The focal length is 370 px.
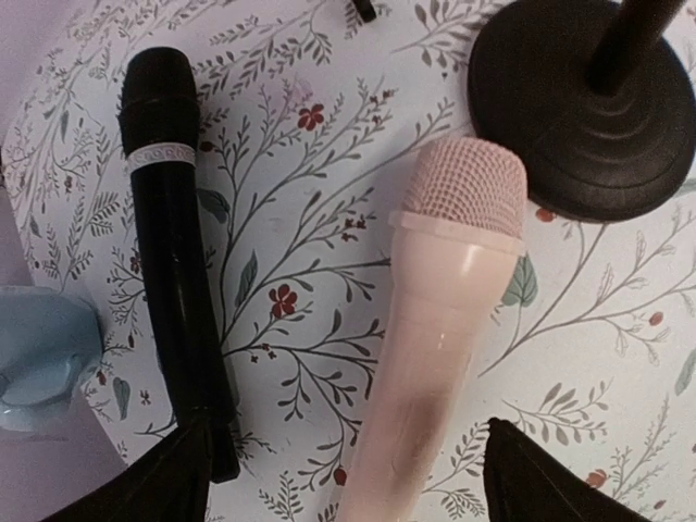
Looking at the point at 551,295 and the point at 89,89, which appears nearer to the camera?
the point at 551,295

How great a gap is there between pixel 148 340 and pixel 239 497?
0.11 metres

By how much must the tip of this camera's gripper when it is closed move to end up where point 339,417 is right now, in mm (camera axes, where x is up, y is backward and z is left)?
(-25, -72, 3)

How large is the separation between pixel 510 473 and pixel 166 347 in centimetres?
15.3

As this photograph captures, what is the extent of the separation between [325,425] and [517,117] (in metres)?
0.16

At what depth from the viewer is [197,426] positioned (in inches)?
3.51

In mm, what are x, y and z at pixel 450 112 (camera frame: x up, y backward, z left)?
(64, -152, -47)

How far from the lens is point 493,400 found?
144mm

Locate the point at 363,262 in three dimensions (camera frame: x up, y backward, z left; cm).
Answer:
(-0.3, -16.3, -0.8)

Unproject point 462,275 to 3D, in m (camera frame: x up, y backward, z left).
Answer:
(-0.006, -0.110, -0.036)

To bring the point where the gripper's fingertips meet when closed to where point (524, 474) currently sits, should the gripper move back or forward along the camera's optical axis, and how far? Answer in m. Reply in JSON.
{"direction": "back", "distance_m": 0.025}

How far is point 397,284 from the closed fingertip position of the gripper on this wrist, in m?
0.06

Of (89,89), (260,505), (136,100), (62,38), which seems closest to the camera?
(136,100)

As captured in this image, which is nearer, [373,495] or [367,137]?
[373,495]

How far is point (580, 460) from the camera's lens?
130mm

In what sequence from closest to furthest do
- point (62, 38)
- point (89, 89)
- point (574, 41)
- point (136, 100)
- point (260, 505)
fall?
1. point (574, 41)
2. point (136, 100)
3. point (260, 505)
4. point (89, 89)
5. point (62, 38)

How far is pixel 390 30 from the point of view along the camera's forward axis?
0.528 ft

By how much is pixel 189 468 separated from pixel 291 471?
11.0 cm

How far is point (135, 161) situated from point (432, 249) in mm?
144

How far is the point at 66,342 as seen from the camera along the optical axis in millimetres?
181

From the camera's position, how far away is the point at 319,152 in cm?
17.1

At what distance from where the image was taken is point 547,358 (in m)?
0.14

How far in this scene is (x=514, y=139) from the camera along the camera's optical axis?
13.0cm

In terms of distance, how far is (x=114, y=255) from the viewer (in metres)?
0.21

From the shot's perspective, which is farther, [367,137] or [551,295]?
[367,137]

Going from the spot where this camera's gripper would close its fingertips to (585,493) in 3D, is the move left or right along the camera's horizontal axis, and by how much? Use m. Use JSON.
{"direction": "right", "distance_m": 0.047}

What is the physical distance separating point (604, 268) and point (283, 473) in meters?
0.19
